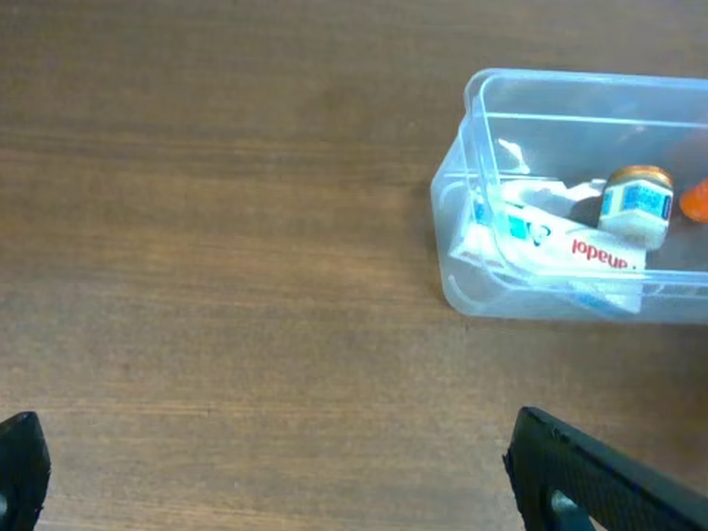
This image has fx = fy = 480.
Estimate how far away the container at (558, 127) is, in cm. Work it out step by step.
Real size ≈ 15.7 cm
Edges: (590, 320), (597, 73)
Size in the image = √((597 − 590)² + (320 − 73)²) = 247 px
Depth = focal length × real size / size in the image = 480 × 15.7 / 247 = 30.5 cm
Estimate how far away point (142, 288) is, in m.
0.314
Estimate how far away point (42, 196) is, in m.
0.334
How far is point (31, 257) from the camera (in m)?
0.315
